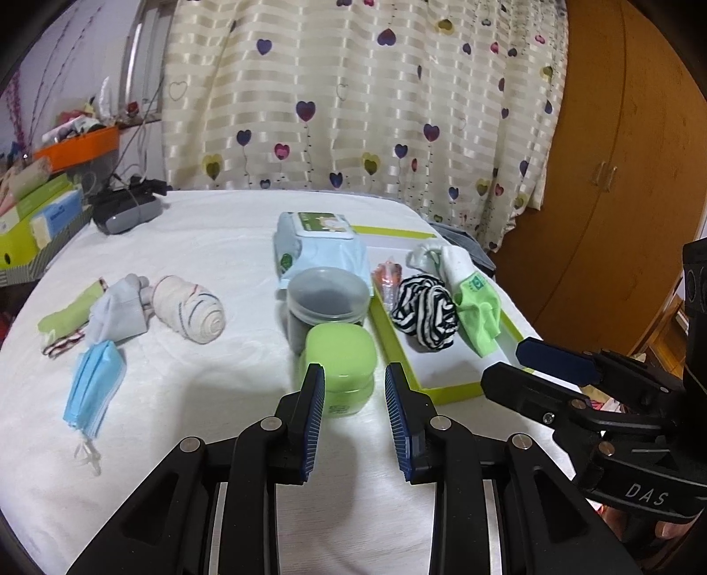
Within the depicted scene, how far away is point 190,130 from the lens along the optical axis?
48.9cm

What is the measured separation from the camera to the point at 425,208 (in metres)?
0.961

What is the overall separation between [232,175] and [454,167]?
2.384 feet

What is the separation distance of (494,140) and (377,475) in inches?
42.32

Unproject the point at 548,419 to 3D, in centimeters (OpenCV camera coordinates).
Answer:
(7.8, 4.7, 8.0)

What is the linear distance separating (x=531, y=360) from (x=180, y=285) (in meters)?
0.283

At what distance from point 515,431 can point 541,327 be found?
0.920 metres

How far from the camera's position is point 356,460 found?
170mm

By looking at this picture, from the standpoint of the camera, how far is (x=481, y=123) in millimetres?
733

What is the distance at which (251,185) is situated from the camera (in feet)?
2.227

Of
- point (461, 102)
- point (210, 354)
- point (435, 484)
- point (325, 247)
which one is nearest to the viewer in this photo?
point (435, 484)

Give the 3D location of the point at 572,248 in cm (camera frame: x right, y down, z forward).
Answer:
(79.2, -18.9, 73.8)

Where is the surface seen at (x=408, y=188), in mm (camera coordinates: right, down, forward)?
(191, -387, 870)

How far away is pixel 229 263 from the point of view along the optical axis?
1.071 ft

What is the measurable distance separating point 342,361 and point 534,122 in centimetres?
108.3

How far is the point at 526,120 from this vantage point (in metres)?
0.683

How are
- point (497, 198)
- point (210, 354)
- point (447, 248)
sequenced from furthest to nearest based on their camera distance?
point (497, 198) > point (447, 248) > point (210, 354)

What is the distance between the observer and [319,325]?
0.189 metres

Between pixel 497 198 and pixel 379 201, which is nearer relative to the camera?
pixel 379 201

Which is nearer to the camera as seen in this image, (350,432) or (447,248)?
(350,432)

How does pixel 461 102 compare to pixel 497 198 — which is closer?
pixel 461 102

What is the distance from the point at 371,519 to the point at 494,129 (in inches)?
43.48

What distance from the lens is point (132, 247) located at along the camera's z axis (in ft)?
1.040
